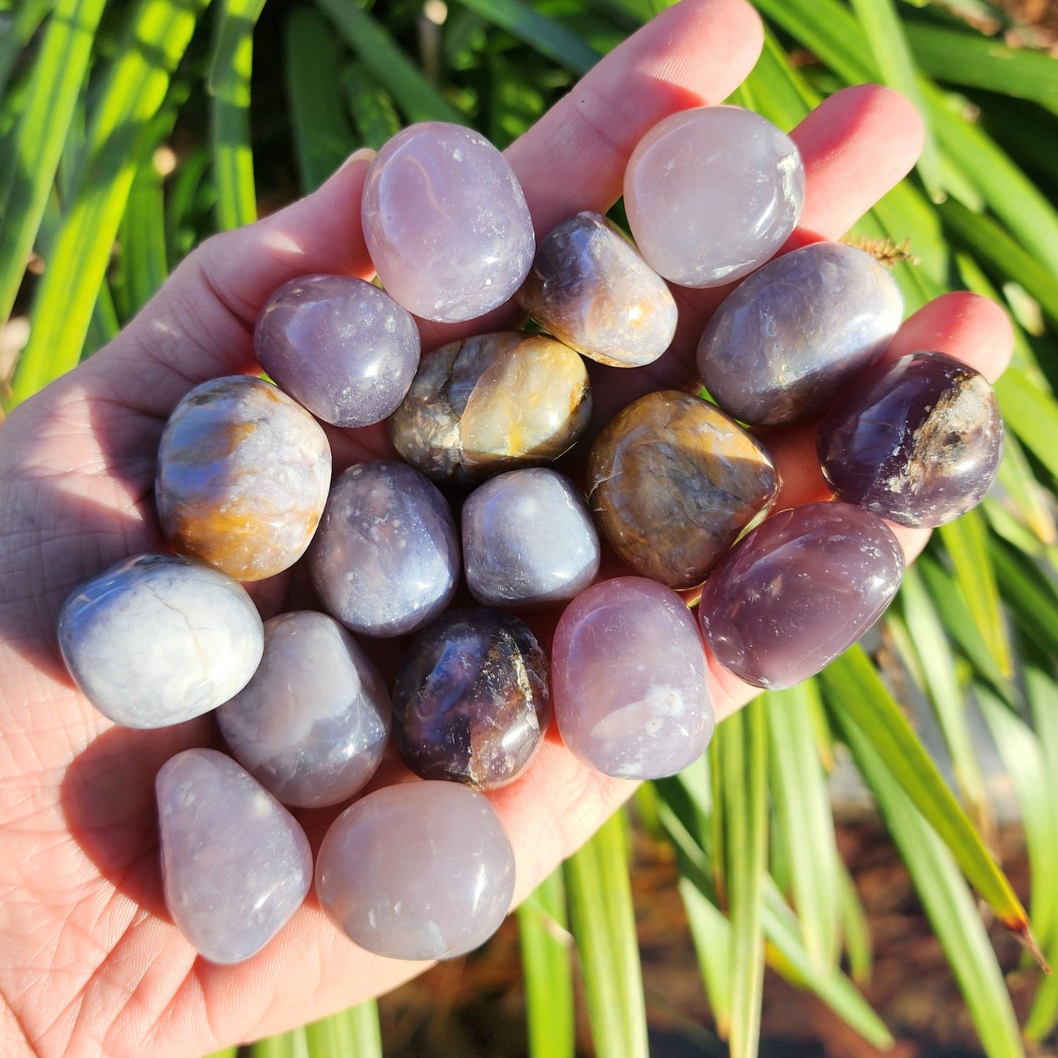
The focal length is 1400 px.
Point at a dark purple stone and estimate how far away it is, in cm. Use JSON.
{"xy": [800, 591], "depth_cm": 16.9}
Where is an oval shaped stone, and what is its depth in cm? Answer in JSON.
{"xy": [226, 855], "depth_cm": 16.4}
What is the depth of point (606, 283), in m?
0.180
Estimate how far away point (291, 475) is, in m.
0.173
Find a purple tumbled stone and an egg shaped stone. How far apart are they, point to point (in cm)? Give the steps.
Purple tumbled stone: pixel (798, 333), depth ≈ 17.9 cm
Egg shaped stone: pixel (241, 476), depth ≈ 17.0 cm
Difference across the image ≈ 7.2 cm
Depth difference = 17.9 − 17.0 = 0.9 cm
Straight-line distance = √(difference across the image² + depth difference²) = √(7.2² + 0.9²) = 7.3 cm
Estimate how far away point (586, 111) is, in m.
0.193
